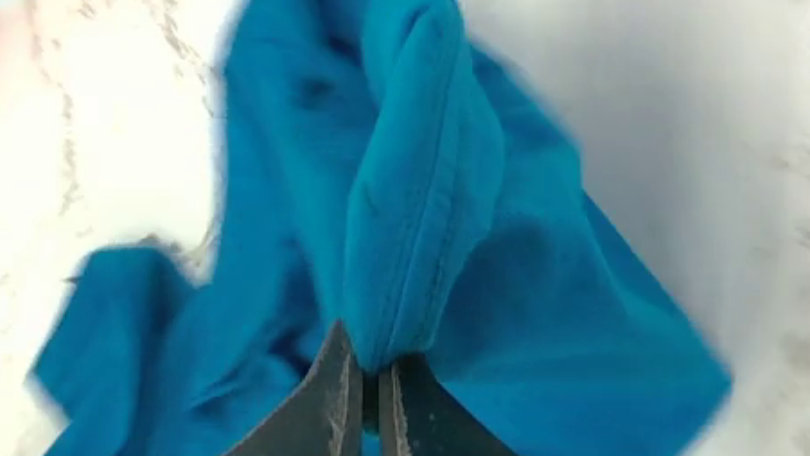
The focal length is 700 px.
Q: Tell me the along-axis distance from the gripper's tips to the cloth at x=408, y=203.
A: ~1.6 cm
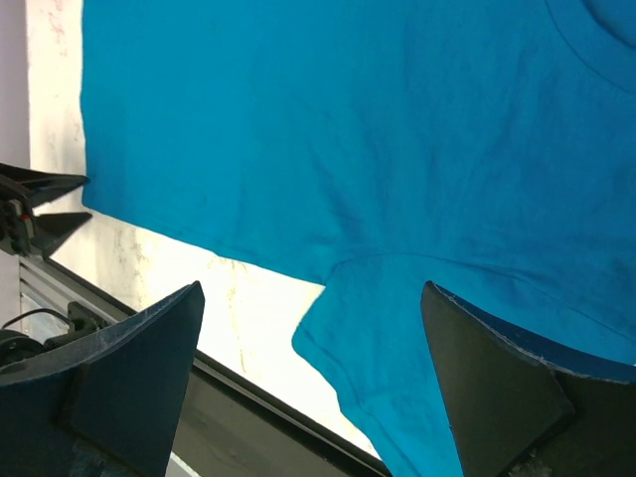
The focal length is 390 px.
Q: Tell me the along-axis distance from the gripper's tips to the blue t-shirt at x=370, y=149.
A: ~14.3 cm
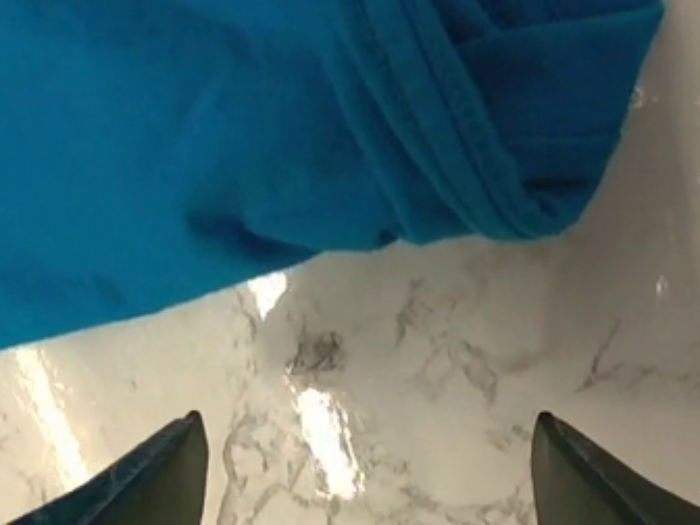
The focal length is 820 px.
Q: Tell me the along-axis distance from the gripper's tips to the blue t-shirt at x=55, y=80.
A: ~5.2 cm
